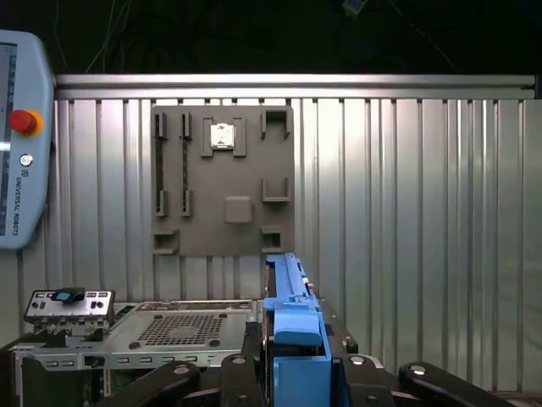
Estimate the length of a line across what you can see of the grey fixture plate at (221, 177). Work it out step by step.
True span ≈ 21.6 cm
Opposite edges: (223, 106), (223, 255)
Apparent span = 255 − 106 = 149 px
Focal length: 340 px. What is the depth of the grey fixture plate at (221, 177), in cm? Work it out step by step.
Distance from the camera = focal length × true span / apparent span = 340 × 21.6 / 149 = 49.3 cm
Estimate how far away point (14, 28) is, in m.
1.30
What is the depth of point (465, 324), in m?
0.51
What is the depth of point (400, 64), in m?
1.33
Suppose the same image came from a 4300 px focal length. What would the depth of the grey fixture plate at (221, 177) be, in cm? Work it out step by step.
Distance from the camera = focal length × true span / apparent span = 4300 × 21.6 / 149 = 623.4 cm
